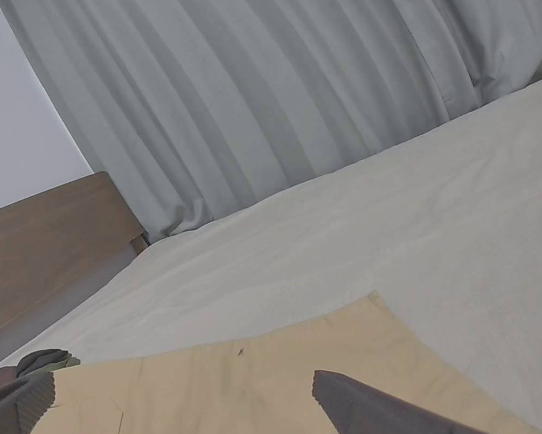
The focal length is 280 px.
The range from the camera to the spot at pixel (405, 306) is 25.4 cm.
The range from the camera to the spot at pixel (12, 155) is 85.5 cm.
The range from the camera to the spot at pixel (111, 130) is 112.6 cm.
